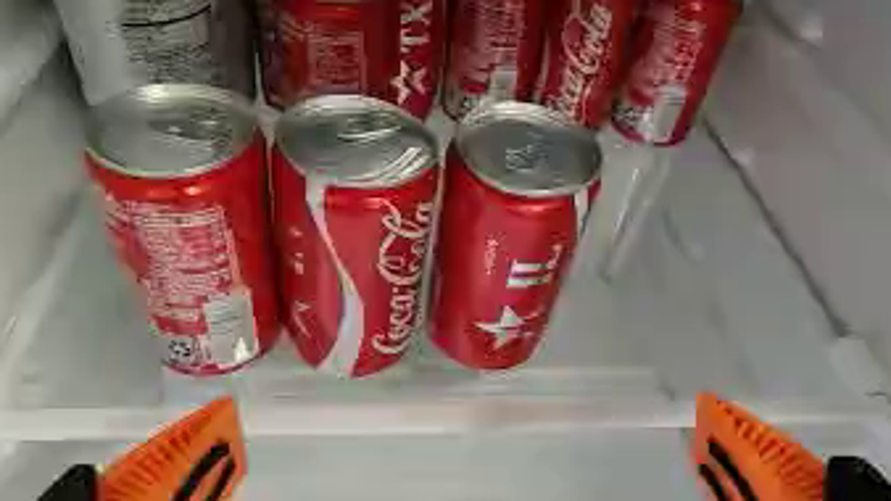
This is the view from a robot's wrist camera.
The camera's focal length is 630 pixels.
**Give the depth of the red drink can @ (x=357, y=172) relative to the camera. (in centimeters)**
Approximately 20 cm

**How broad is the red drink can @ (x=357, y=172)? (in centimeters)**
Approximately 5 cm

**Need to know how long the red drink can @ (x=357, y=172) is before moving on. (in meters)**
Approximately 0.11 m

